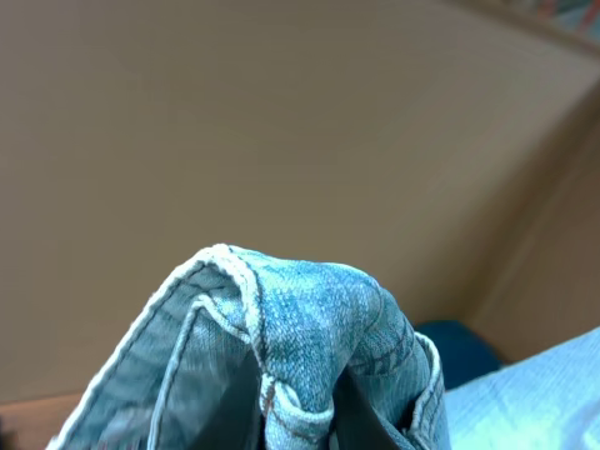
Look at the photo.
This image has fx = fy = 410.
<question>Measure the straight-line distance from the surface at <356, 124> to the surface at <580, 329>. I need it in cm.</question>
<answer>72.4</answer>
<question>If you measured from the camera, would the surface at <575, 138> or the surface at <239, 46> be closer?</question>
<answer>surface at <239, 46></answer>
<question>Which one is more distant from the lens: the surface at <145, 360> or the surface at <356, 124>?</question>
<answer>surface at <356, 124></answer>
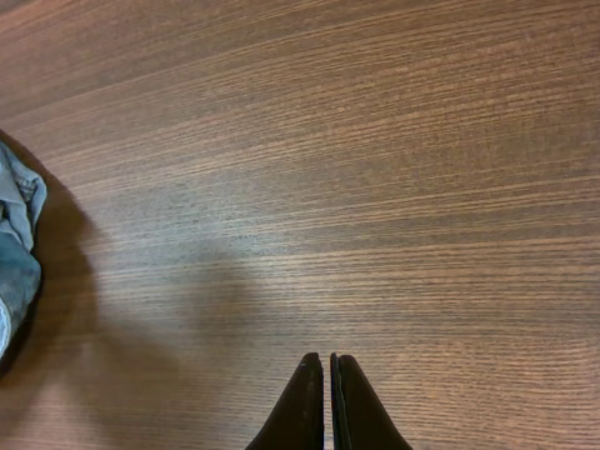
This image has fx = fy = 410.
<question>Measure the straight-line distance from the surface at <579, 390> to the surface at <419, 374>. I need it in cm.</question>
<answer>7.0</answer>
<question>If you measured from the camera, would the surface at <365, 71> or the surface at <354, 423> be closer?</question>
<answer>surface at <354, 423></answer>
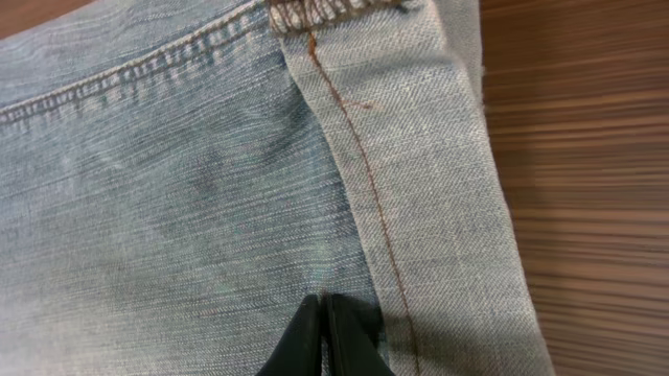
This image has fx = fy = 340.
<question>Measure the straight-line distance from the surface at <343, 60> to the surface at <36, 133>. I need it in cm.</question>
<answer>13.8</answer>
